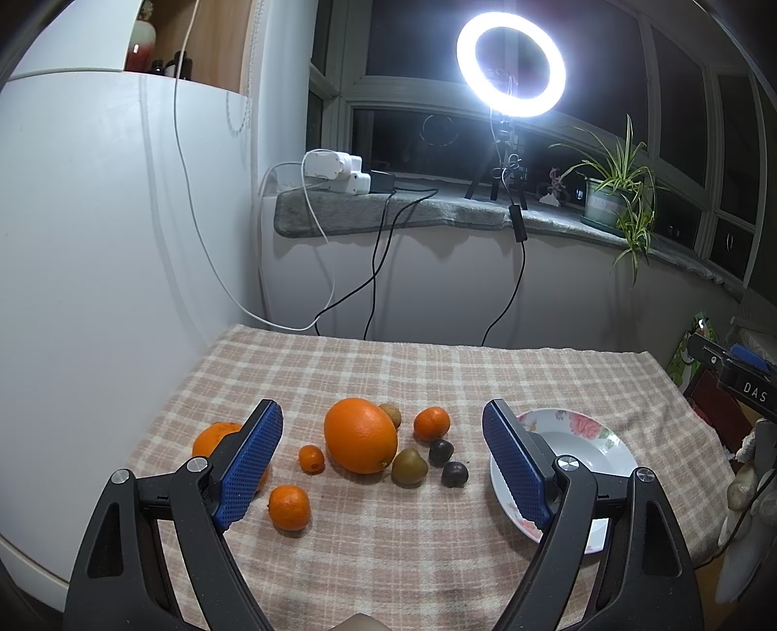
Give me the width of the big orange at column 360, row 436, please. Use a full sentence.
The big orange at column 360, row 436 has a width of 7 cm.

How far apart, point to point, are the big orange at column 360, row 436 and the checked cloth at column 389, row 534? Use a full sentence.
The distance from the big orange at column 360, row 436 to the checked cloth at column 389, row 534 is 9 cm.

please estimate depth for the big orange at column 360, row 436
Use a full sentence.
The big orange at column 360, row 436 is at a depth of 24 cm.

